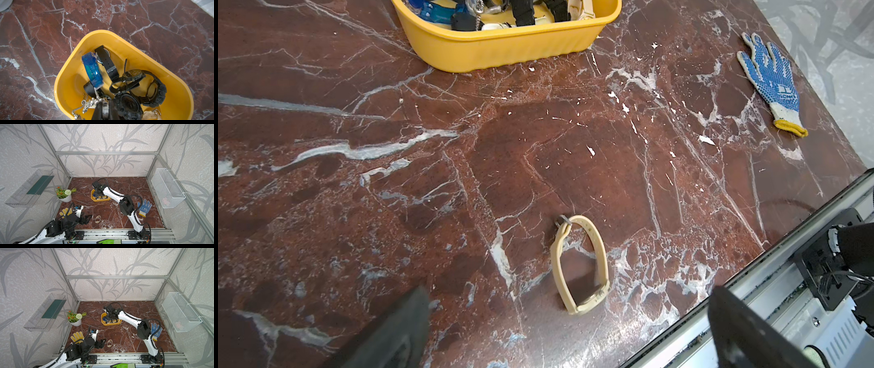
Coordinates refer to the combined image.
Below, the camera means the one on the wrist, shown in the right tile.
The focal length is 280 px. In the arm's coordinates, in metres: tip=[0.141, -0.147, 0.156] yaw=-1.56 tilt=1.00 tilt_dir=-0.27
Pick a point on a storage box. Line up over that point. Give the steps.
Storage box: at (503, 47)
Spot straight below the gripper: (496, 299)
Error right in the image ≈ -0.025 m, after correcting for the viewing angle (in raw pixels, the point is right of the landing spot)
Error up in the image ≈ 0.201 m
Image right, in the arm's axes = (cos(yaw), sin(yaw)) = (cos(-1.56), sin(-1.56)) = (0.011, -1.000)
Image up, in the arm's axes = (-sin(yaw), cos(yaw)) = (1.000, 0.011)
Move = error right × image right + error up × image up = -0.025 × (0.011, -1.000) + 0.201 × (1.000, 0.011) = (0.201, 0.027) m
Goal = tip + move = (0.141, -0.147) + (0.201, 0.027) = (0.342, -0.120) m
Distance to move = √(0.201² + 0.027²) = 0.203 m
Lined up before the move (within 0.02 m)? 0.203 ≥ 0.02, so no
